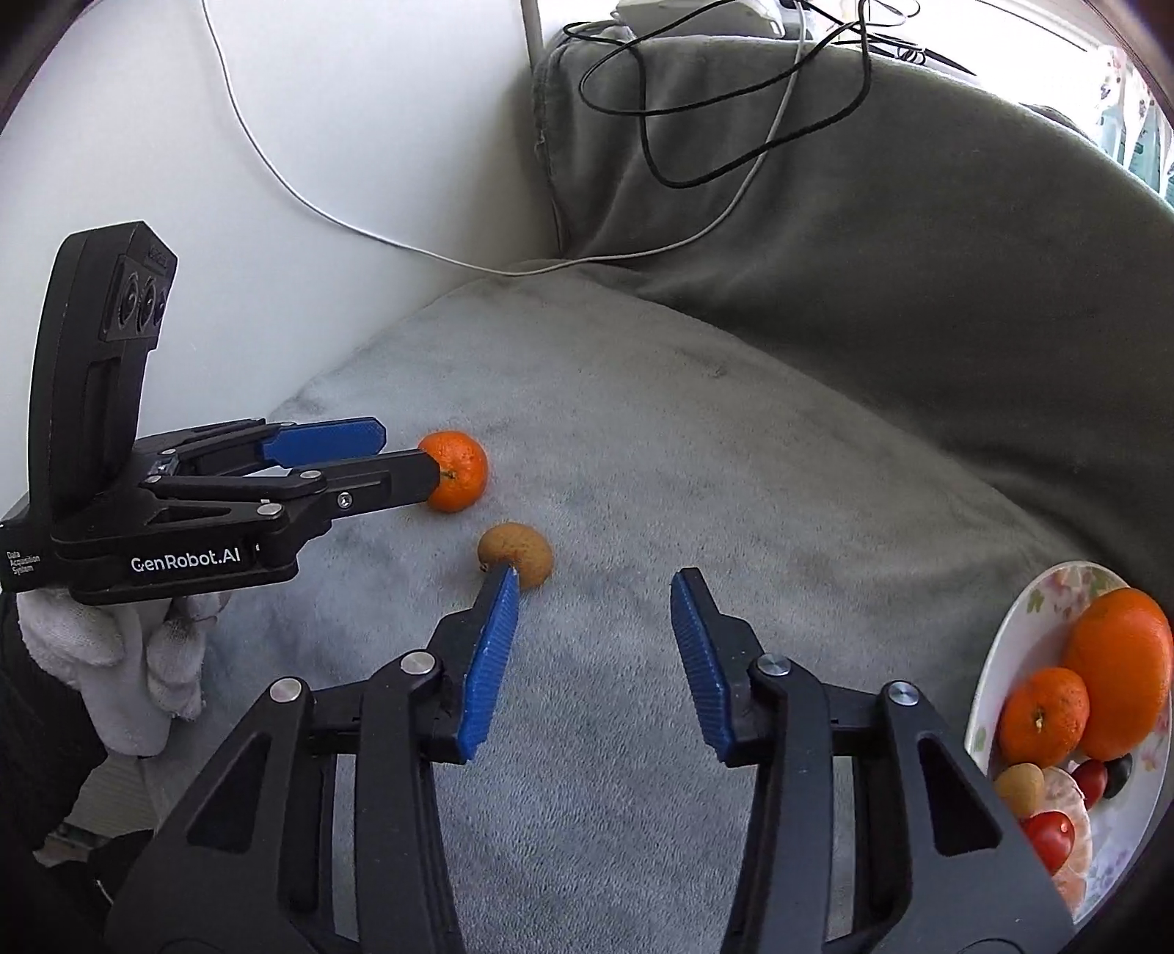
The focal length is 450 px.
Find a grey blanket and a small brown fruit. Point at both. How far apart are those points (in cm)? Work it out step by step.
Grey blanket: pixel (654, 442), depth ≈ 22.0 cm
Small brown fruit: pixel (515, 544), depth ≈ 16.7 cm
Gap in the image plane ≈ 7.2 cm
Depth gap = 22.0 − 16.7 = 5.3 cm
Distance = √(gap in the image plane² + depth gap²) = √(7.2² + 5.3²) = 8.9 cm
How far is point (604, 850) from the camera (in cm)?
10.7
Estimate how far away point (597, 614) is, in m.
0.169
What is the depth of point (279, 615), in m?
0.171
